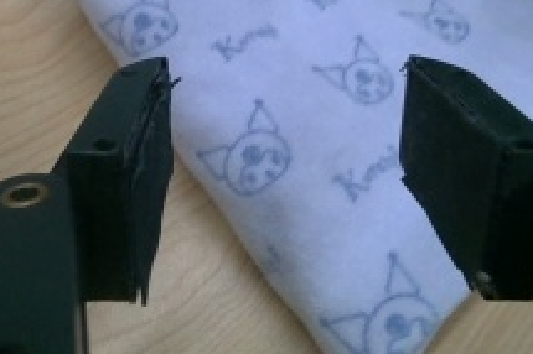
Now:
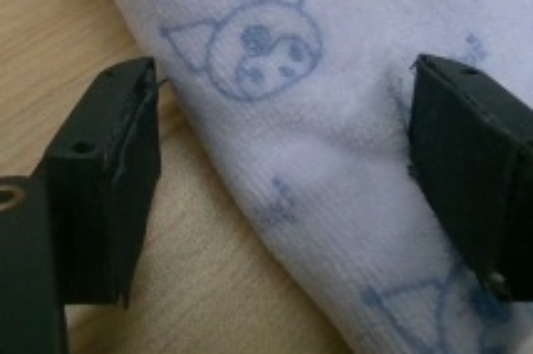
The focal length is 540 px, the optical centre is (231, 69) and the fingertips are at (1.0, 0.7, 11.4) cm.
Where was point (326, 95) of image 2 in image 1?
[294, 186]
